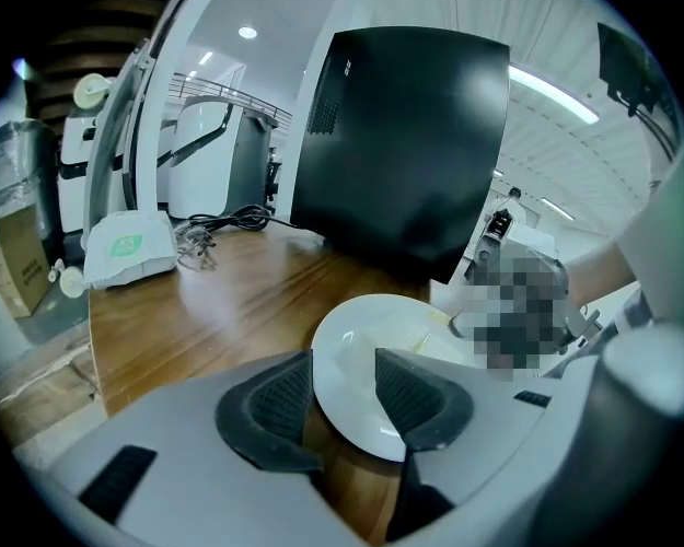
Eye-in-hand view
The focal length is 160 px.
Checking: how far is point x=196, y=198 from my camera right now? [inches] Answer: 32.8 inches.
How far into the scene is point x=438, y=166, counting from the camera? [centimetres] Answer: 21.8 centimetres.
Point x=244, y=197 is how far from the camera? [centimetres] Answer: 113.3 centimetres.
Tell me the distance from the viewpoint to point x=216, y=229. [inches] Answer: 11.4 inches.
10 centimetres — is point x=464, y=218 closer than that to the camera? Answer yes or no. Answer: No.
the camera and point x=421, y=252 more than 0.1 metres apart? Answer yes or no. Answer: Yes.
